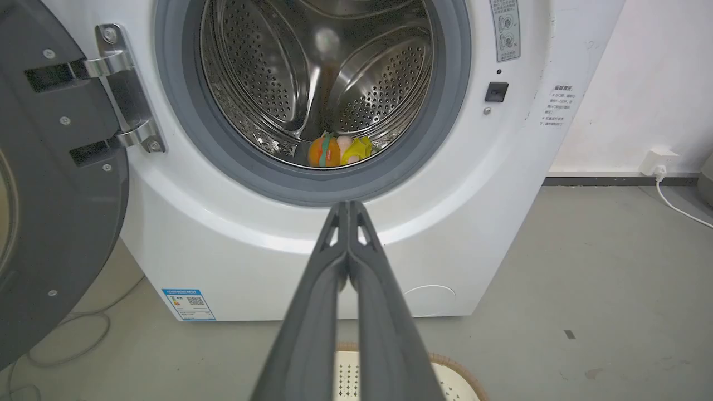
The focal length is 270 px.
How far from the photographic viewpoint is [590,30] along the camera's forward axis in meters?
0.256

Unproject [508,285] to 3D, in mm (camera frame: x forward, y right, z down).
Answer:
(662, 378, 224)

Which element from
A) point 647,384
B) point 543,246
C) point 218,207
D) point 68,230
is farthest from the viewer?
point 543,246

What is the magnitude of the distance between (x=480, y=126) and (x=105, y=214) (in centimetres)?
44.6

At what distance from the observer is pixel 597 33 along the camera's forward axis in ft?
0.845

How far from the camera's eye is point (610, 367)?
507 mm

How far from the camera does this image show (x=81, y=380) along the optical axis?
47.0cm

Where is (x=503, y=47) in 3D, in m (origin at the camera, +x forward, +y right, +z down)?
(0.282, 0.158, -0.156)

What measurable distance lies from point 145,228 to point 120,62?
0.228m

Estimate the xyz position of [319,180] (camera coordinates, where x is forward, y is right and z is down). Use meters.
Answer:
(0.431, -0.055, -0.022)

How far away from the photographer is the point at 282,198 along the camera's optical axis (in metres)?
0.389

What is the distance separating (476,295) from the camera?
524 mm

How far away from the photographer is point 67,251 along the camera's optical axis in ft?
0.915

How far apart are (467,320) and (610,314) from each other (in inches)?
13.49

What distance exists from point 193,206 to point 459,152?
37.1 centimetres

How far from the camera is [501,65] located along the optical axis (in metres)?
0.293

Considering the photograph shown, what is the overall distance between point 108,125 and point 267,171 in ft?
0.605

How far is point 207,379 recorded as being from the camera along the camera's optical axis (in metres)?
0.484

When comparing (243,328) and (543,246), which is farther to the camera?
(543,246)

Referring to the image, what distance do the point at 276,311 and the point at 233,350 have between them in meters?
0.115

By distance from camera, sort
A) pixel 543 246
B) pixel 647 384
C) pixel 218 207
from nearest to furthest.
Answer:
1. pixel 218 207
2. pixel 647 384
3. pixel 543 246

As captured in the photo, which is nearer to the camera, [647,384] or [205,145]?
[205,145]

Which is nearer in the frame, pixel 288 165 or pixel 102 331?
pixel 288 165
